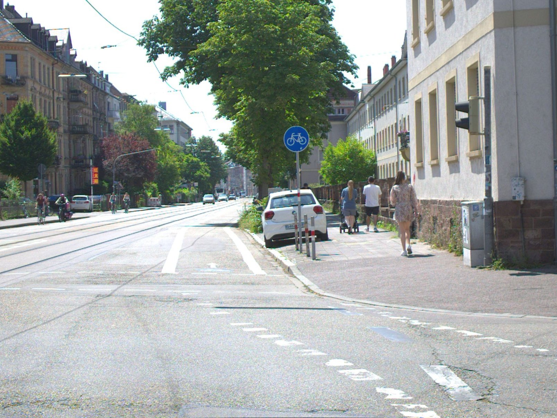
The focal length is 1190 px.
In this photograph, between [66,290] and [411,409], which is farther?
[66,290]

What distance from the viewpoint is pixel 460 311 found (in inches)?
607

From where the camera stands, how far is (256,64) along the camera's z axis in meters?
48.0

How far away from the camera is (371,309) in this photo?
51.0ft

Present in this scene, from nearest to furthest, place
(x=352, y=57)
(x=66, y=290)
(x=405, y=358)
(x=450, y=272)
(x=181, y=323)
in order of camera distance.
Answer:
(x=405, y=358)
(x=181, y=323)
(x=66, y=290)
(x=450, y=272)
(x=352, y=57)

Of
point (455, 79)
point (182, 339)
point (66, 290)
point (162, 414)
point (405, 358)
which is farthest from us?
point (455, 79)

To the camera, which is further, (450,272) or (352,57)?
(352,57)

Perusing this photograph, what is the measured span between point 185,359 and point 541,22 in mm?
10751

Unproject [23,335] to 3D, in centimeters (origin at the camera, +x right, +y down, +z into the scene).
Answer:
(-264, 130, 1237)

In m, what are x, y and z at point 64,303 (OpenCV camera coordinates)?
(-2.85, 1.25, 15.87)

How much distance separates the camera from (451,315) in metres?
15.0

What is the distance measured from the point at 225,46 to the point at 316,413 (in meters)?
46.9

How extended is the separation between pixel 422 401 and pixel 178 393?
1.80 metres

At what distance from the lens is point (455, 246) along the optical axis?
24939 millimetres

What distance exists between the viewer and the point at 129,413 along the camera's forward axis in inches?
317

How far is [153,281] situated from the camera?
20083 mm

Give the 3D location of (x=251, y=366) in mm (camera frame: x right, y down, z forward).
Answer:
(-233, 1335, 10162)

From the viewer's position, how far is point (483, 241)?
1983cm

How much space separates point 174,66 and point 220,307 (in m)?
46.5

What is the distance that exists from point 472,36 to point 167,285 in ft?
25.3

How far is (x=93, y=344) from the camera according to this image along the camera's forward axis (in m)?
11.7

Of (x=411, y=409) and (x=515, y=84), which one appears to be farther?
(x=515, y=84)

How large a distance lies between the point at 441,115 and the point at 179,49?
31447mm
